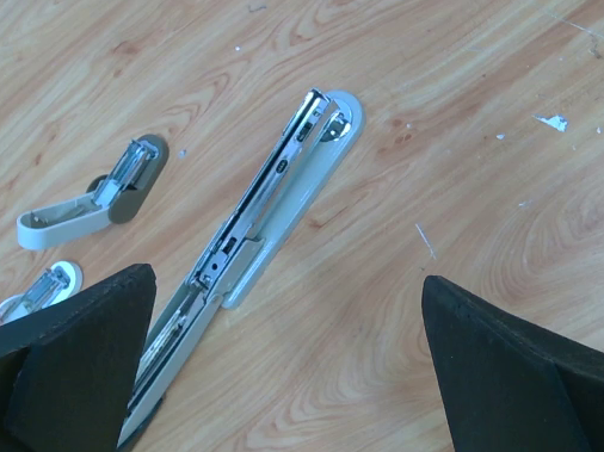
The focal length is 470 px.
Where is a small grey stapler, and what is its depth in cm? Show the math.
Position in the image: (90, 200)
Edge pixels: (27, 248), (168, 156)
Apparent size = √((168 − 27)² + (248 − 156)²) = 168 px
Real size ≈ 10.8 cm
Depth = focal length × real size / apparent size = 470 × 10.8 / 168 = 30.2 cm
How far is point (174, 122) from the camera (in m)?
0.335
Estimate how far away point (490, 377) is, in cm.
9.7
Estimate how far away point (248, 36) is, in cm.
32.6
